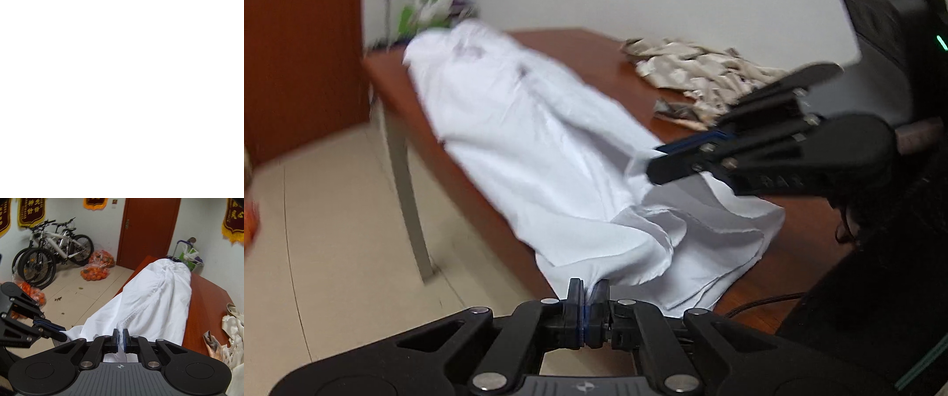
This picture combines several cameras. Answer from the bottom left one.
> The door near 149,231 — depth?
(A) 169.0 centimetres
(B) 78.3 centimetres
A
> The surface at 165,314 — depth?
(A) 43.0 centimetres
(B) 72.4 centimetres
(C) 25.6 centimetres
C
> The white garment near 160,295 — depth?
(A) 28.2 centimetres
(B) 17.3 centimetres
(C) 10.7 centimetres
A
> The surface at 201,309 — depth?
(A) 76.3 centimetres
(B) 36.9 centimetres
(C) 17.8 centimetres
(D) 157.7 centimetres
B
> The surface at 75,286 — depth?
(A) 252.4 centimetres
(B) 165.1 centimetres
B
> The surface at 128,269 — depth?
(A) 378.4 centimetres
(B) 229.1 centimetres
B
